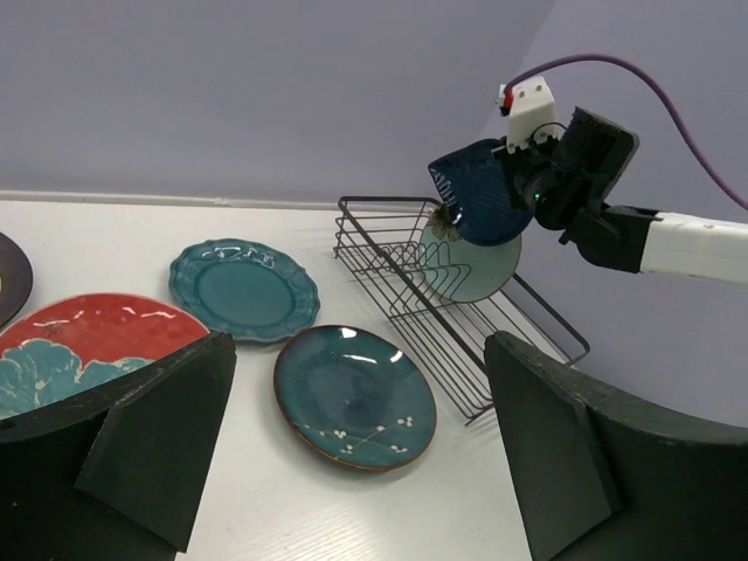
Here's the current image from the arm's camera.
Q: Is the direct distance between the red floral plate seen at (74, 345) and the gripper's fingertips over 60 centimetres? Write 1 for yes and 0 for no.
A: 0
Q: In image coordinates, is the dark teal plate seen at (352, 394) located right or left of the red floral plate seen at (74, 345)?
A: Right
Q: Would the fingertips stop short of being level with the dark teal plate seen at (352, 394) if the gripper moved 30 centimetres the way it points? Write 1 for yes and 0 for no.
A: 0
